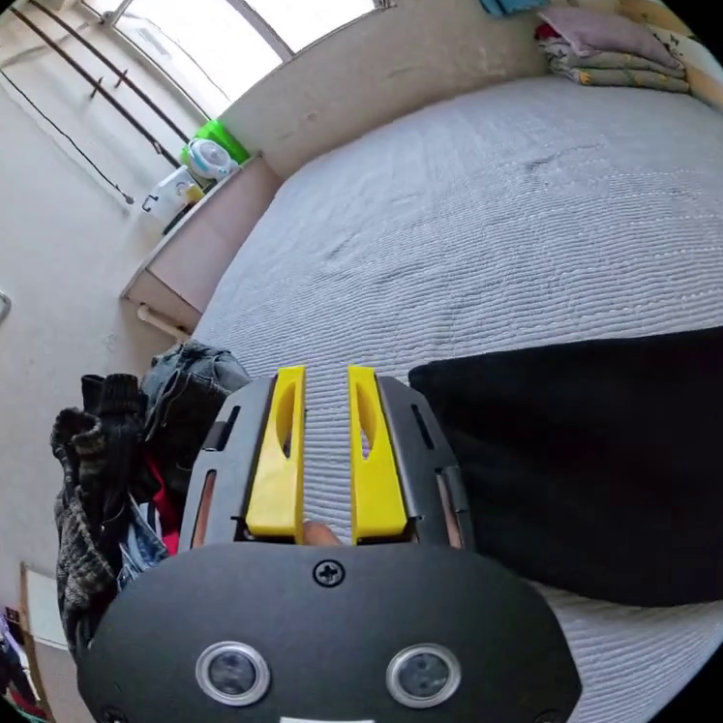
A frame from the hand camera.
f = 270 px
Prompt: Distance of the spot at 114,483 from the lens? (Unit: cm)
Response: About 20.1 centimetres.

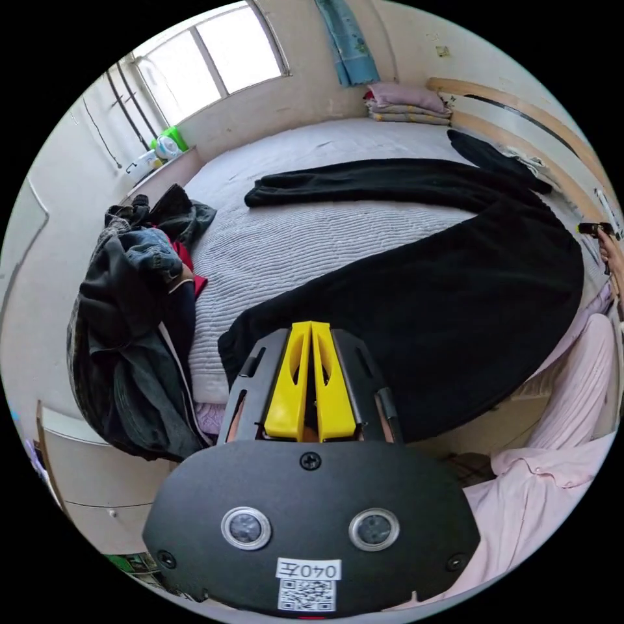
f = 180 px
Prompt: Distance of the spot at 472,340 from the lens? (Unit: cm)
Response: About 16.4 centimetres.

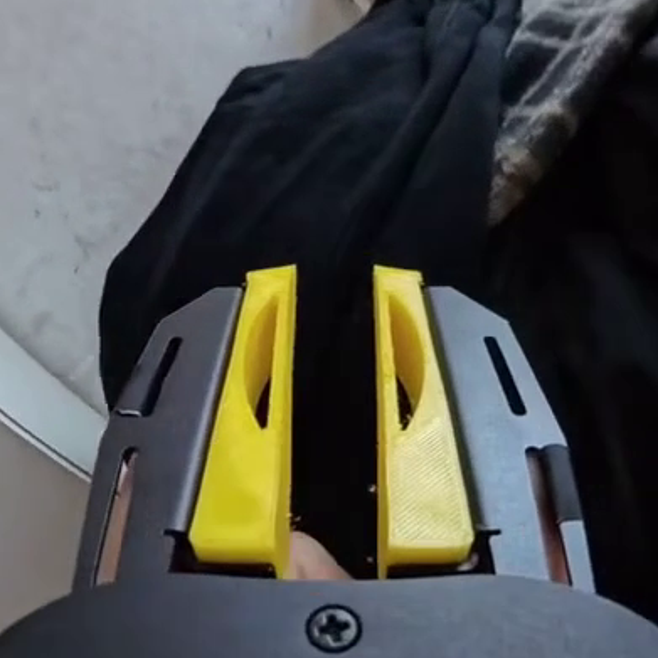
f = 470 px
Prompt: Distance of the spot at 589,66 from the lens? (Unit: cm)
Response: About 17.6 centimetres.

